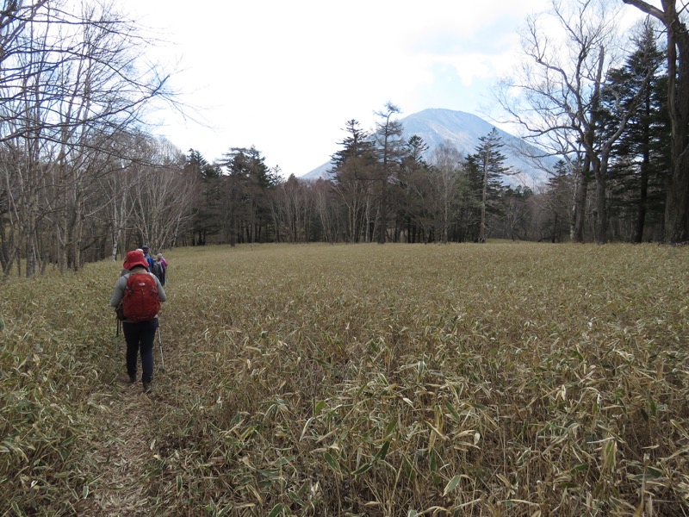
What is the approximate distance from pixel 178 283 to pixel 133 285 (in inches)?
315

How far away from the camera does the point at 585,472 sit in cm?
206

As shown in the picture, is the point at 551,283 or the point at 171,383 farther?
the point at 551,283

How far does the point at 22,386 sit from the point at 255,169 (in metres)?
49.3

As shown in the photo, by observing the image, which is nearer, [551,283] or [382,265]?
[551,283]

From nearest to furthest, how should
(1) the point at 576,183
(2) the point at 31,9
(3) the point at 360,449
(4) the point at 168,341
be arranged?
1. (3) the point at 360,449
2. (2) the point at 31,9
3. (4) the point at 168,341
4. (1) the point at 576,183

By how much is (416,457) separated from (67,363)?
4945 millimetres

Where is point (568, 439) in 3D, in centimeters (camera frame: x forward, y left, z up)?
(218, -152, -122)

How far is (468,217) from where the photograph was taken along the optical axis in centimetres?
5044

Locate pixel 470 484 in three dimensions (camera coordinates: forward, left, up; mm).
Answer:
(2207, -866, -1551)

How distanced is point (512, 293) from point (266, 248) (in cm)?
3661

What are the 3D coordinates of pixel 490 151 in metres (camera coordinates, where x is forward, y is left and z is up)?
(43.34, -19.67, 14.45)

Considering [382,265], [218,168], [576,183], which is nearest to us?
[382,265]

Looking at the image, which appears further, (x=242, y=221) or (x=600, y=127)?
(x=242, y=221)

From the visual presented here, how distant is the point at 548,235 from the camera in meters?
59.0

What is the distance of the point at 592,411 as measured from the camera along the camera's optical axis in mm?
2414

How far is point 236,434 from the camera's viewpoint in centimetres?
300

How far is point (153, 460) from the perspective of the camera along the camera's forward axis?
2.99 m

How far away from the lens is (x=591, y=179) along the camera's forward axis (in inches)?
877

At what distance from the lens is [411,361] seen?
3.83 m

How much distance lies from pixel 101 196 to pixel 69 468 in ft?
81.9

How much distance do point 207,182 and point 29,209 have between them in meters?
41.1

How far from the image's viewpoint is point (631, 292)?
223 inches
